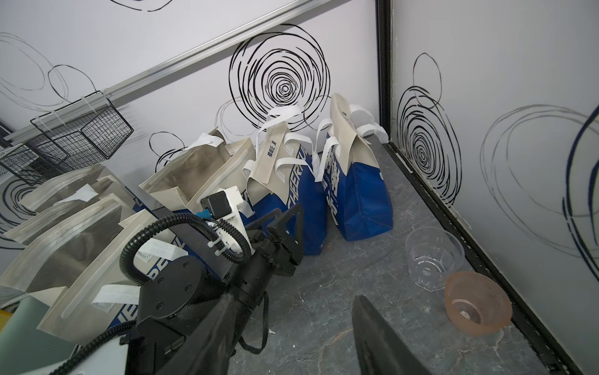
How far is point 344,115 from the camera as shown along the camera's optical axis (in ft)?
1.387

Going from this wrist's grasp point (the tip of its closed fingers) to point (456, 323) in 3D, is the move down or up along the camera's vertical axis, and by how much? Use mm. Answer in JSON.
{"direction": "down", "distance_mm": 152}

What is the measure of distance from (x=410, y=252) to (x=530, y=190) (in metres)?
0.199

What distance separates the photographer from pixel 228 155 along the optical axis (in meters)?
0.501

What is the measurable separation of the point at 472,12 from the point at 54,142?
3.675 ft

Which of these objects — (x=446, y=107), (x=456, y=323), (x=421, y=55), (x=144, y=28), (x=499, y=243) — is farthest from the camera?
(x=144, y=28)

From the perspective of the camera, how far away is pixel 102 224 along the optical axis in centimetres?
41.9

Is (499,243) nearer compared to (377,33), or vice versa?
(499,243)

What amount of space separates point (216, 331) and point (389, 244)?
48.0cm

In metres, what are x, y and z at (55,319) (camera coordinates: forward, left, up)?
(0.288, 0.329, -0.171)

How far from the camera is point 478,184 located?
41.4cm

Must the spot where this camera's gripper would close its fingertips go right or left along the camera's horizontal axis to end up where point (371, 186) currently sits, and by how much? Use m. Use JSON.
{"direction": "right", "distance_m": 0.155}

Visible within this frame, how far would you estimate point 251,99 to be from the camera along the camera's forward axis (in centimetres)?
70.3

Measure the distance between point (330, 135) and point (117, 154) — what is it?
0.800m

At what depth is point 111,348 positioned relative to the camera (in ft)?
0.722

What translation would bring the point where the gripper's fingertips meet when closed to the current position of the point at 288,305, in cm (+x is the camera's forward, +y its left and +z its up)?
(36.5, 1.2, -19.1)

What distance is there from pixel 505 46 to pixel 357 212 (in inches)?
12.70

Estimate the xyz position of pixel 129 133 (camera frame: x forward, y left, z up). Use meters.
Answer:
(0.663, 0.519, 0.158)

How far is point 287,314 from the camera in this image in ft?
1.468

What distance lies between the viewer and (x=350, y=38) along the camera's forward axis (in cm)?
61.3

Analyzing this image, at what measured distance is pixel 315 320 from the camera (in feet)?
1.389

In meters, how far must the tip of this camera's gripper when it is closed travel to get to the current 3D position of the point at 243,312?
0.194

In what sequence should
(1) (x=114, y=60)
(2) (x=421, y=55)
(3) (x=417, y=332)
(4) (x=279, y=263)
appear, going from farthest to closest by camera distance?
(1) (x=114, y=60) > (2) (x=421, y=55) > (3) (x=417, y=332) > (4) (x=279, y=263)

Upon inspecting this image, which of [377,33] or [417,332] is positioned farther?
[377,33]

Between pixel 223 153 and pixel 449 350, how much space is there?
545 mm

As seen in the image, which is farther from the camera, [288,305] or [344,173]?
[288,305]

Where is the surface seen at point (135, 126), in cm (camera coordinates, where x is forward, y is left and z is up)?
(72.4, 54.7, 19.5)
